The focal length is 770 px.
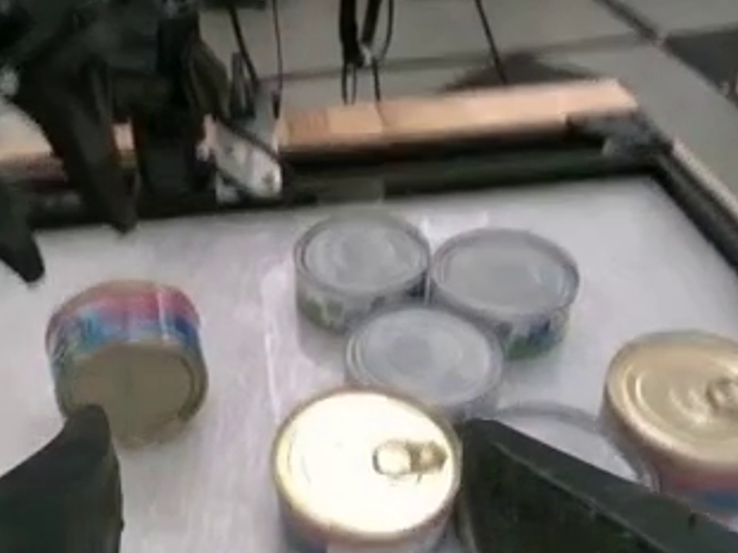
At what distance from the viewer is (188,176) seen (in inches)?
22.99

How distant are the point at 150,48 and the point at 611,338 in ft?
1.132

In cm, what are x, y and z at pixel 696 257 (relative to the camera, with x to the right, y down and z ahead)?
(21.2, -1.1, 55.5)

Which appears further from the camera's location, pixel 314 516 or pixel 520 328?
pixel 520 328

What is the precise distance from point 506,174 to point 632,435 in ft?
0.936

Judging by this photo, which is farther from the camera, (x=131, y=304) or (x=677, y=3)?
(x=677, y=3)

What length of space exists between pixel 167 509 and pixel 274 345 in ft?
0.441

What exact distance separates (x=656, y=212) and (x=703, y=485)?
269 millimetres

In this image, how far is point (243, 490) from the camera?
390 mm

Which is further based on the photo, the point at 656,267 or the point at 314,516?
the point at 656,267

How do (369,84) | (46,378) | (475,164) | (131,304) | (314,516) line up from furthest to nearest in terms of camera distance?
(369,84)
(475,164)
(46,378)
(131,304)
(314,516)

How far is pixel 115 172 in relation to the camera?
0.306 meters

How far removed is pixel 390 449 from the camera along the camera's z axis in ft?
1.179

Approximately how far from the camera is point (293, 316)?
1.644 ft

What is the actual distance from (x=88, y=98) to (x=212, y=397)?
0.208m

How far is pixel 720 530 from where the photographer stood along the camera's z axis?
0.252ft

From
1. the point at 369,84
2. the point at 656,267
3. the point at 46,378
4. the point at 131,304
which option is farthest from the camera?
the point at 369,84

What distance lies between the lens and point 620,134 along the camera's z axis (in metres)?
0.653

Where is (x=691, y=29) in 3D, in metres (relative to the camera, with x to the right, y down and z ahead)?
(1.168, -0.910, 3.145)

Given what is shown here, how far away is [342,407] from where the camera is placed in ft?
1.245

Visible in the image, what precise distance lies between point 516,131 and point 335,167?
0.150 m

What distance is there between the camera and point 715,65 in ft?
9.424

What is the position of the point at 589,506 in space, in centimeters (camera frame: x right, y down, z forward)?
(2.1, 2.3, 8.0)
